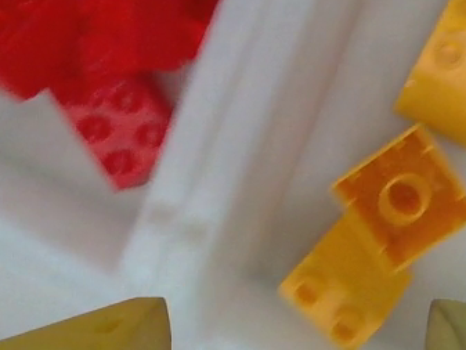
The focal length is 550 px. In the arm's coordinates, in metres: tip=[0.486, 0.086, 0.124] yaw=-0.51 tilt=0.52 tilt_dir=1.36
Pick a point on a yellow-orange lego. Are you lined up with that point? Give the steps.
Yellow-orange lego: pixel (340, 289)
Where the gripper would land: (339, 242)
Gap right in the picture ≈ 0.001 m
Gap up in the picture ≈ -0.014 m
Picture right, in the arm's axes = (cos(yaw), sin(yaw)) = (cos(-0.51), sin(-0.51)) = (0.873, -0.488)
Picture up, in the arm's axes = (-sin(yaw), cos(yaw)) = (0.488, 0.873)
Move = gap right × picture right + gap up × picture up = 0.001 × (0.873, -0.488) + (-0.014) × (0.488, 0.873) = (-0.006, -0.013) m
New position = tip + move = (0.486, 0.086) + (-0.006, -0.013) = (0.480, 0.073) m
Distance to move = √((-0.006)² + (-0.013)²) = 0.014 m
Lined up (within 0.02 m)? 0.014 < 0.02, so yes
